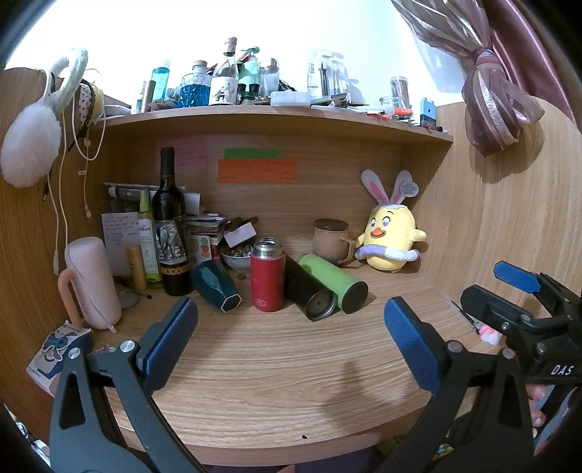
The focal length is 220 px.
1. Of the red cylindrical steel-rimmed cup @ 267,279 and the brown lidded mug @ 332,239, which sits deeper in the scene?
I think the brown lidded mug.
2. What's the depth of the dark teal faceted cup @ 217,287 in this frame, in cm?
Depth: 37.5 cm.
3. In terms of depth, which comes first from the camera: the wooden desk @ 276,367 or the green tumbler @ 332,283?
The wooden desk is the nearer one.
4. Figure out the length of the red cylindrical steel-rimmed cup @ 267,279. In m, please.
That's around 0.137 m.
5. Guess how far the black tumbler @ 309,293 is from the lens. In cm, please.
I'd say 36.3 cm.
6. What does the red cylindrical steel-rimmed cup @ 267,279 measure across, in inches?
I'd say 2.3 in.
